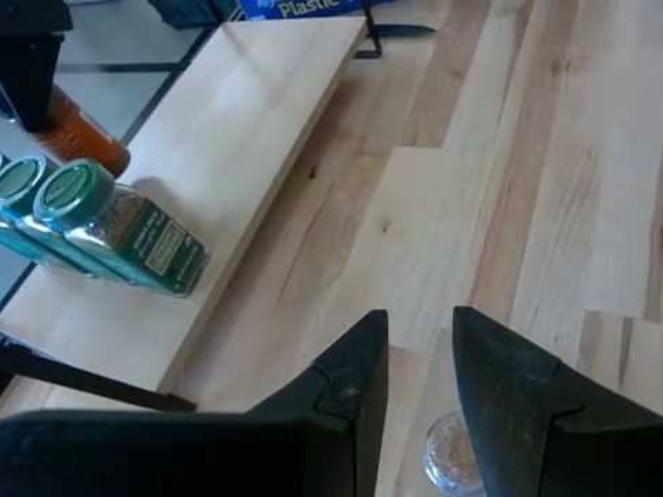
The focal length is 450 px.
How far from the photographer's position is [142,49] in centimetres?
271.1

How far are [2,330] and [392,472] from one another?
0.34 m

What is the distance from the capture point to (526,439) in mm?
61

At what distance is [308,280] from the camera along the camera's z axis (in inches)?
14.36

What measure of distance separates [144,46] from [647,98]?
294.0cm

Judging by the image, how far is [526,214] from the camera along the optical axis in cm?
32.3

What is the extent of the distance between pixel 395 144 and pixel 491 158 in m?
0.09

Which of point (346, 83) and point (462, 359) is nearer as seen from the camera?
point (462, 359)

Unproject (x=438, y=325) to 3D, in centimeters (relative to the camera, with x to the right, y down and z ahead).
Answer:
(7.5, 5.3, 30.5)

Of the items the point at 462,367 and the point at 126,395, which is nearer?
the point at 462,367

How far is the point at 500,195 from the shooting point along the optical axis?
0.34 meters

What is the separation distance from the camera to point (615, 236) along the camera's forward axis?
289 millimetres

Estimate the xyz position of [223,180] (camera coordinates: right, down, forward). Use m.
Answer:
(-0.092, -0.059, 0.398)

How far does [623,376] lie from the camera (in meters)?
0.25

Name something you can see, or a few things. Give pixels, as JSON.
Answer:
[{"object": "clear-lidded jar", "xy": [452, 452]}]

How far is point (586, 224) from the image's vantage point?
0.30 metres

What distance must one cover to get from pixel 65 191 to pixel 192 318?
0.11 meters
